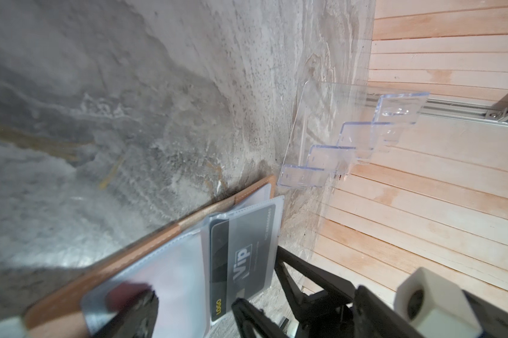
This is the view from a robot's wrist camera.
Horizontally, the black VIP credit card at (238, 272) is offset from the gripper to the left.
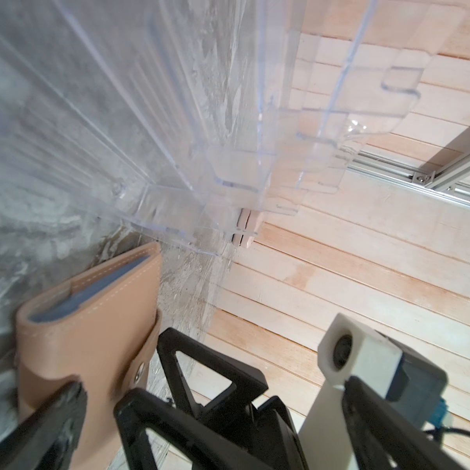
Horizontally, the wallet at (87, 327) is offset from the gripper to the left.
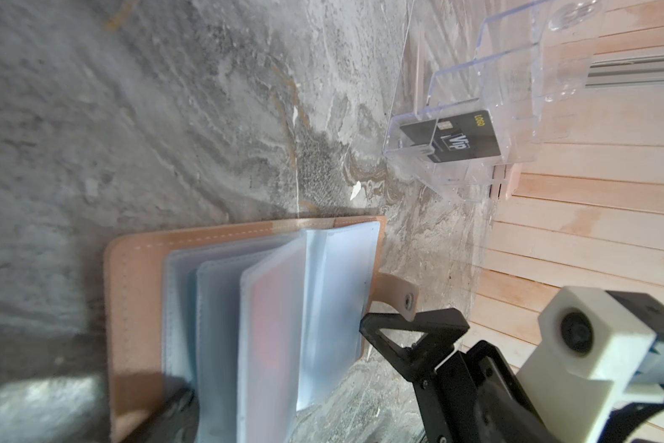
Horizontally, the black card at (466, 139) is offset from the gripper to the right.
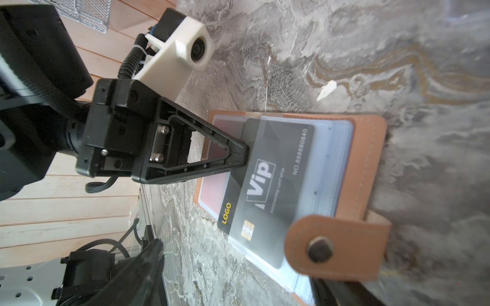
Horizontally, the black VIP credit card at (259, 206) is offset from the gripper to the right.
